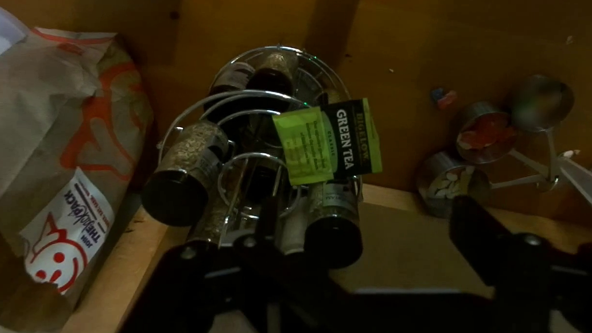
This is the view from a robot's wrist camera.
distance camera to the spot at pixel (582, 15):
37.3 centimeters.
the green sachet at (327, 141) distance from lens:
24.6 centimeters.
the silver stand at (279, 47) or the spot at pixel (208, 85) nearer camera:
The silver stand at (279, 47).
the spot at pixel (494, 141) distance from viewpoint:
45.5 centimeters.
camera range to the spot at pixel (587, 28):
38.0 centimeters.
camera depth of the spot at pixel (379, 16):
39.0 centimeters.
